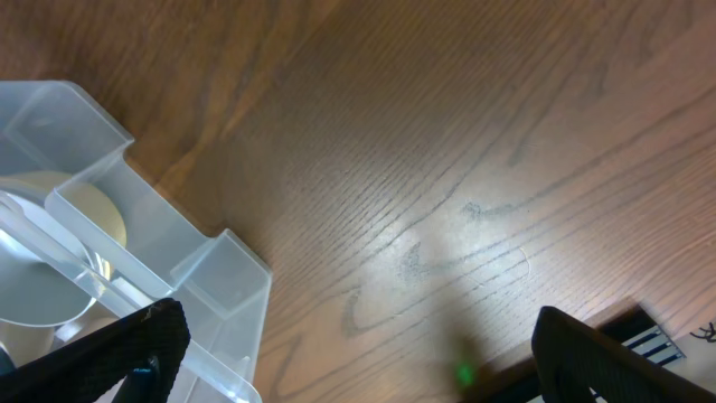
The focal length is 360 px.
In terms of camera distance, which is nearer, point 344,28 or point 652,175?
point 344,28

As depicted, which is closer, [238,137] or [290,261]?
[238,137]

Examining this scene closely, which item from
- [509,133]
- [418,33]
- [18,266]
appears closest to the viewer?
[418,33]

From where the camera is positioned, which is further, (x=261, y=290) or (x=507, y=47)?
(x=261, y=290)

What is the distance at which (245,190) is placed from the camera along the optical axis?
0.307 meters

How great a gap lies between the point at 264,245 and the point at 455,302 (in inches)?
7.49

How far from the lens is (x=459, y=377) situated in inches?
15.57

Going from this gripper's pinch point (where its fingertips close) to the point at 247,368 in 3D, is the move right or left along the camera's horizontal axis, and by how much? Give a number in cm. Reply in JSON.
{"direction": "left", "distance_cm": 6.8}

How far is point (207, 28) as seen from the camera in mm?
253

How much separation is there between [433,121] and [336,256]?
0.147m

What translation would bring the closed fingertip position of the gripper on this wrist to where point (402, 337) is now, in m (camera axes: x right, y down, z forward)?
(0.049, 0.107, 0.278)

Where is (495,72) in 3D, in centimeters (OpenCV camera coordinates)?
(10.1, -9.2, 25.9)

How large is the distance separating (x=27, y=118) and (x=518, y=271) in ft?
1.407

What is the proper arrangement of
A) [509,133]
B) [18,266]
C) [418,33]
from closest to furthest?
[418,33] < [509,133] < [18,266]

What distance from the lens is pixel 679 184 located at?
0.290m

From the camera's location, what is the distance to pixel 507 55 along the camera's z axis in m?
0.254

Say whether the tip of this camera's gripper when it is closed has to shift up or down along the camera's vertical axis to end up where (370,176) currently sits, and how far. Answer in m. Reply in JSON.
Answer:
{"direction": "up", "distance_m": 0.054}

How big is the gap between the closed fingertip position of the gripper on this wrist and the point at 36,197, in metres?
0.207

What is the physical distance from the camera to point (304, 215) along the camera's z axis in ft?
1.032

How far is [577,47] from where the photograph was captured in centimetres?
25.0

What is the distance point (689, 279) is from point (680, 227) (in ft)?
0.198

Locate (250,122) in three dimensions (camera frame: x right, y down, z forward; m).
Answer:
(-0.081, -0.060, 0.281)

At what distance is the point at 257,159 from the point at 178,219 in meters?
0.096

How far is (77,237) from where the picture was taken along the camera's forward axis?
212 mm

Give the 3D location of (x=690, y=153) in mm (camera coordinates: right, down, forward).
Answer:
(262, -36, 280)

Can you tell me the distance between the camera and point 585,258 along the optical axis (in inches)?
12.75

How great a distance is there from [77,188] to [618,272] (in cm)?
46.6
